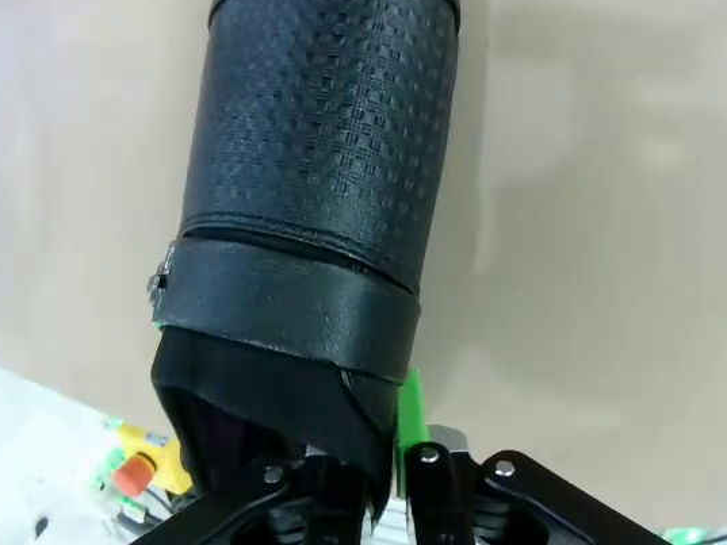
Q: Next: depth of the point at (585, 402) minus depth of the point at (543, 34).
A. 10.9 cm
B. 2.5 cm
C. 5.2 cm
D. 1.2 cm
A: C.
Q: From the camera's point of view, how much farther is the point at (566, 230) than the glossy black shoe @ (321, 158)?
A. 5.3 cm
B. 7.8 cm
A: B.
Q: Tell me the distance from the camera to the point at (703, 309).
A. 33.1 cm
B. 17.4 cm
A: B.
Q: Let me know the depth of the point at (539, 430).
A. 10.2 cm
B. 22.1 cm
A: B.
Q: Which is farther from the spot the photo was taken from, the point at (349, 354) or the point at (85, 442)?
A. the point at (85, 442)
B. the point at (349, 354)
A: A.
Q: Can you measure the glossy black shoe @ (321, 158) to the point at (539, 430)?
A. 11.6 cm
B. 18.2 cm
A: B.
